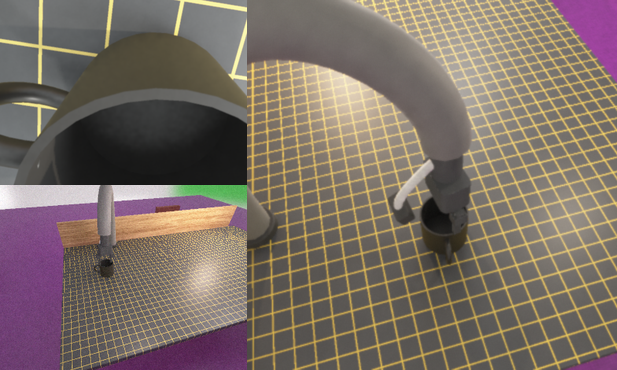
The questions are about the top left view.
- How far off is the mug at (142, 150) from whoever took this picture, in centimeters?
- Around 16.9 centimeters.
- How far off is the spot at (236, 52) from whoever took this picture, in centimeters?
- Around 14.8 centimeters.
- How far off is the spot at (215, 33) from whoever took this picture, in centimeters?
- Around 14.5 centimeters.
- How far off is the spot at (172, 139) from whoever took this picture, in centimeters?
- Around 16.5 centimeters.
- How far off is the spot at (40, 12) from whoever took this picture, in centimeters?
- Around 14.9 centimeters.
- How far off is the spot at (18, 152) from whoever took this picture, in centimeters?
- Around 9.4 centimeters.
